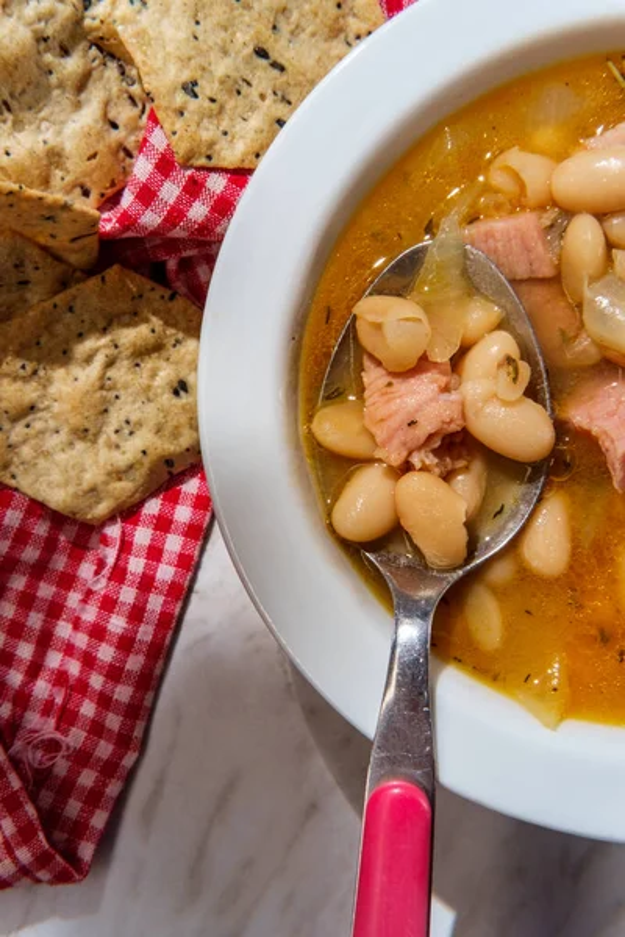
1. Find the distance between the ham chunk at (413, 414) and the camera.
It's roughly 238 millimeters from the lens.
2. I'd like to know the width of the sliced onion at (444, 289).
That'd be about 10 millimeters.
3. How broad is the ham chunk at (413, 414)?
roughly 16 millimeters
